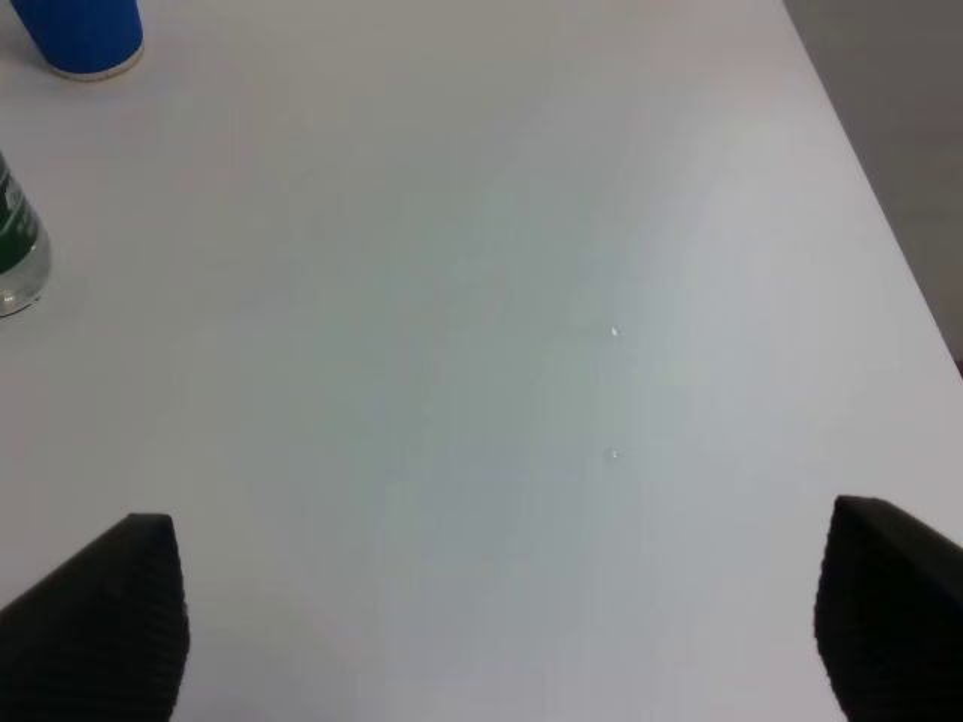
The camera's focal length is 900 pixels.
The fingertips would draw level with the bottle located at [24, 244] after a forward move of 311 mm.
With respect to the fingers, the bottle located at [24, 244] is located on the left.
